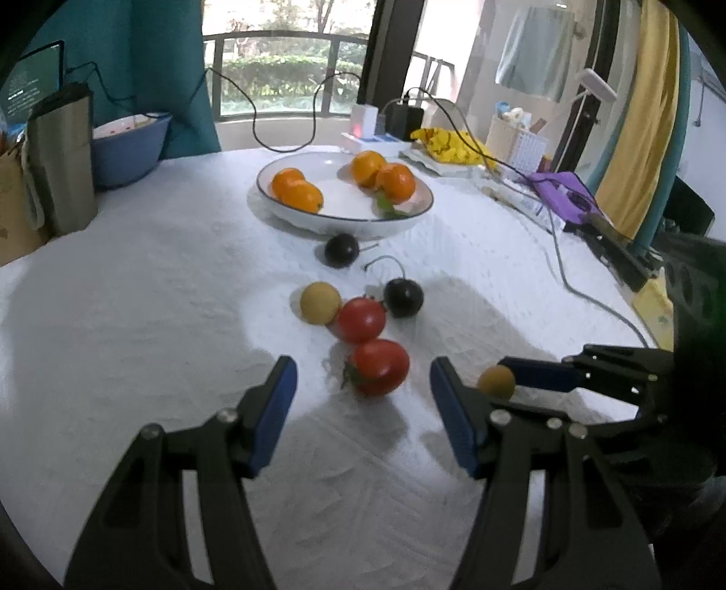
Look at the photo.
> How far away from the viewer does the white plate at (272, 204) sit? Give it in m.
0.210
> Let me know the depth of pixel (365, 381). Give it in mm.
131
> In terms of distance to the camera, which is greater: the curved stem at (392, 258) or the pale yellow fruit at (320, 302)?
curved stem
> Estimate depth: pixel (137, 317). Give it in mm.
142
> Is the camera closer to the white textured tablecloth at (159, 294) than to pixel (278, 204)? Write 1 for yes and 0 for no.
1
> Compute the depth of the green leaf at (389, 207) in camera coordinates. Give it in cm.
26.6
